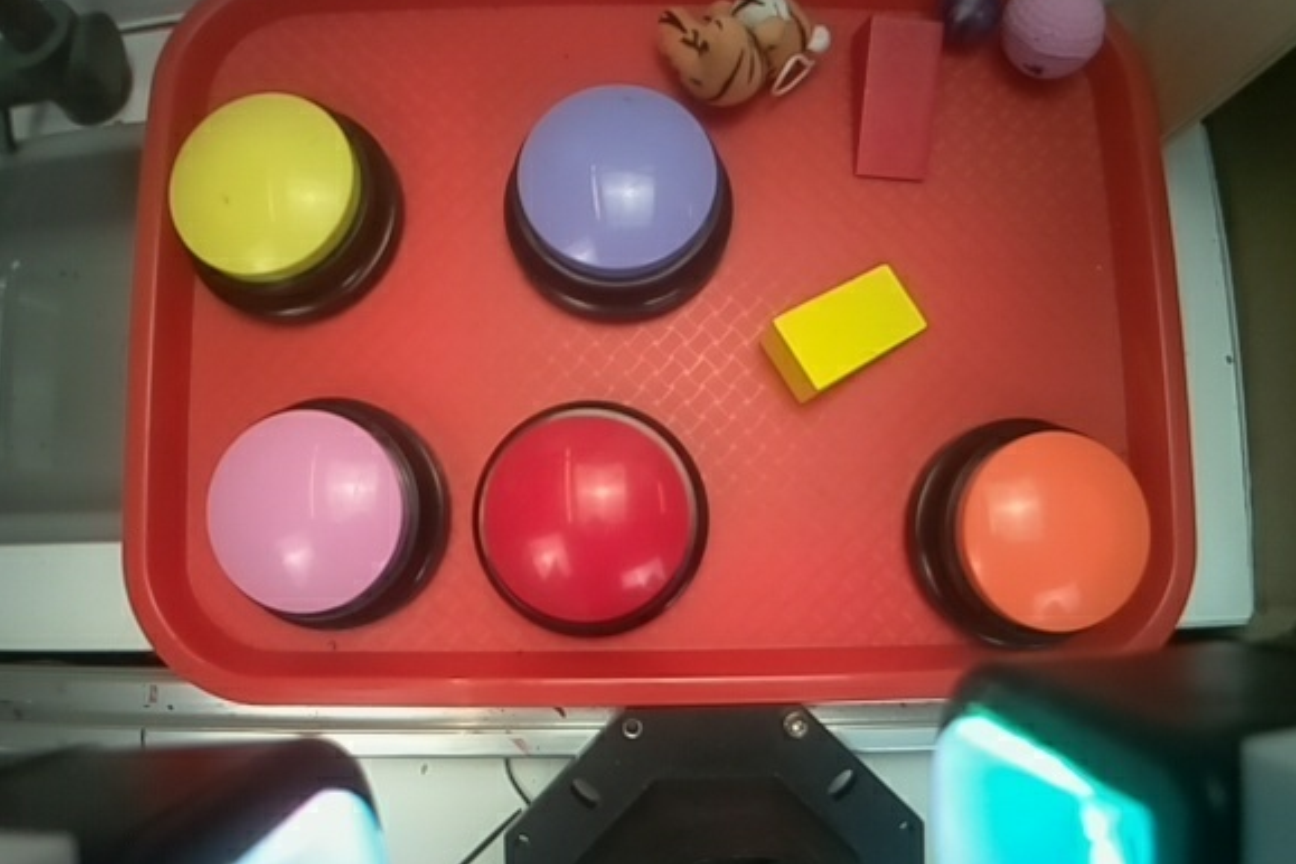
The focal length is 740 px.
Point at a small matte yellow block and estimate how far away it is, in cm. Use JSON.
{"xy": [844, 327], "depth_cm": 27.1}
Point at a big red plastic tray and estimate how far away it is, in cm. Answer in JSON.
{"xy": [652, 641], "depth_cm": 28.2}
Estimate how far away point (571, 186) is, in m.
0.256
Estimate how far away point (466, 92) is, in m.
0.294
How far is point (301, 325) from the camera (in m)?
0.285
